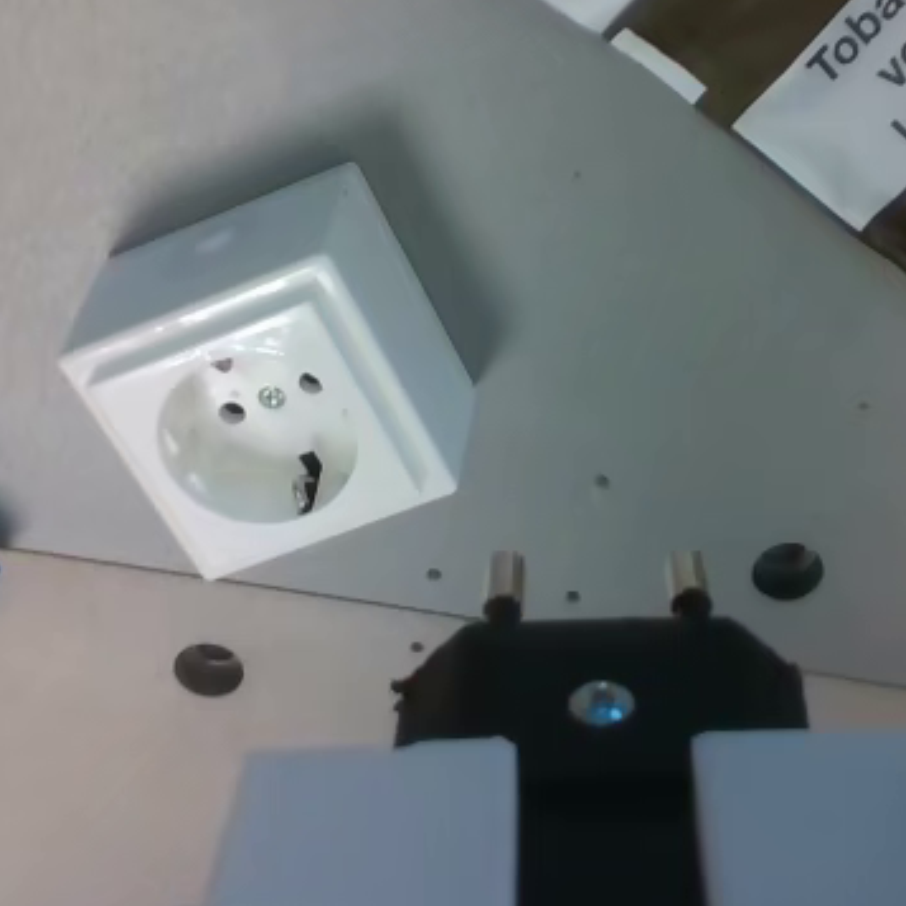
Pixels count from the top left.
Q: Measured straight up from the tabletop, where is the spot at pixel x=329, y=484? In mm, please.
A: It's 46 millimeters up.
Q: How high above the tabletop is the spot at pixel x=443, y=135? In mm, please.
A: It's 0 millimeters up.
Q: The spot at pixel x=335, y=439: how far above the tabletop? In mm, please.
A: It's 39 millimeters up.
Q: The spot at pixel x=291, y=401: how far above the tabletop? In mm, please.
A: It's 34 millimeters up.
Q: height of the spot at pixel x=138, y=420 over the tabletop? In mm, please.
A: Its height is 51 millimeters.
